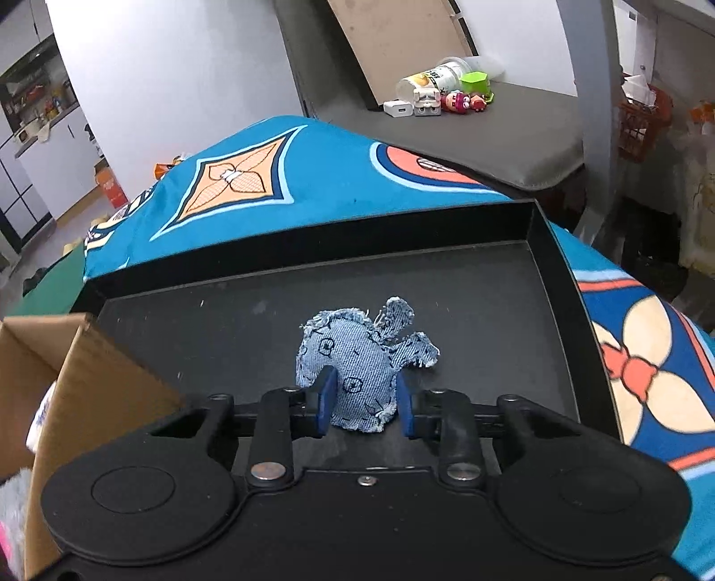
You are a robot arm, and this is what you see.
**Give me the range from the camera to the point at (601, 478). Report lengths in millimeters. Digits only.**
45

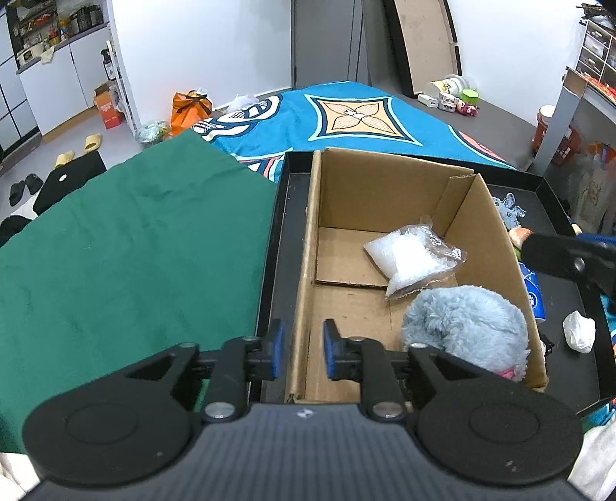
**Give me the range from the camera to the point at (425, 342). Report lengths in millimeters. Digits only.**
167

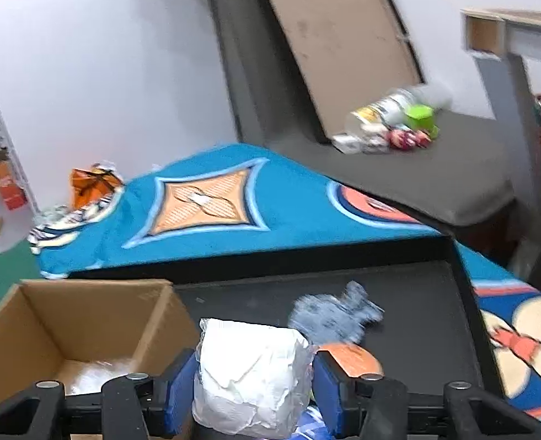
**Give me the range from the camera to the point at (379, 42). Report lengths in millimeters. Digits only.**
885

